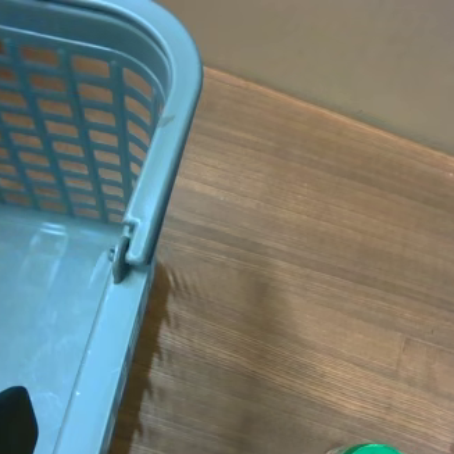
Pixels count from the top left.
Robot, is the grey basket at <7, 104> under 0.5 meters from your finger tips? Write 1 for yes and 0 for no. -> 1
